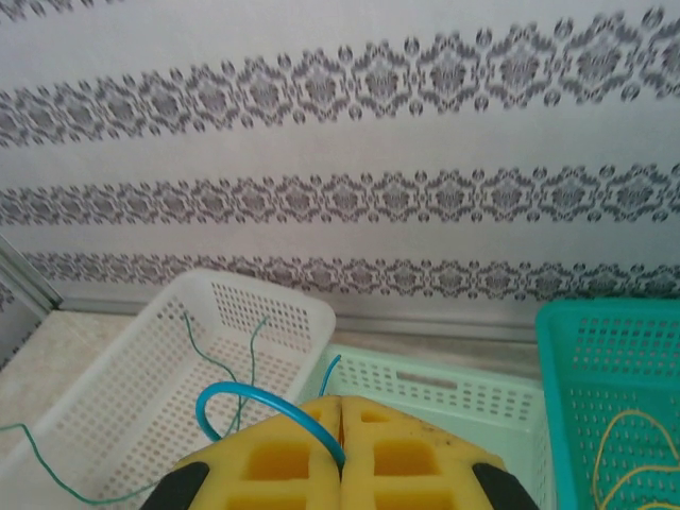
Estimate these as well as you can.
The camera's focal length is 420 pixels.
> Which of pixel (x=22, y=305) and pixel (x=338, y=410) is at the greater distance from the camera?
(a) pixel (x=22, y=305)
(b) pixel (x=338, y=410)
(a) pixel (x=22, y=305)
> How far from the camera would you say pixel (x=583, y=225) is?
(a) 77.3 centimeters
(b) 44.7 centimeters
(b) 44.7 centimeters
> How much distance separates the camera from pixel (x=431, y=248)?
(a) 34.7 centimeters
(b) 51.6 centimeters
(b) 51.6 centimeters
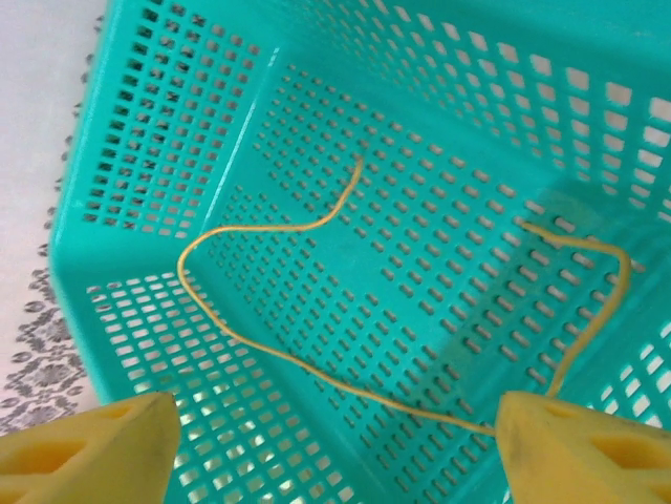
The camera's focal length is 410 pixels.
> Which of pixel (x=389, y=107) and pixel (x=432, y=65) is at the greater distance from the camera?
(a) pixel (x=389, y=107)
(b) pixel (x=432, y=65)
(a) pixel (x=389, y=107)
> How far from the camera would you say pixel (x=237, y=357) is?
(a) 18.9 centimeters
(b) 12.5 centimeters
(c) 28.5 centimeters
(c) 28.5 centimeters
> How much distance separates the camera from pixel (x=152, y=341)?
(a) 27.3 centimeters
(b) 50.1 centimeters
(a) 27.3 centimeters
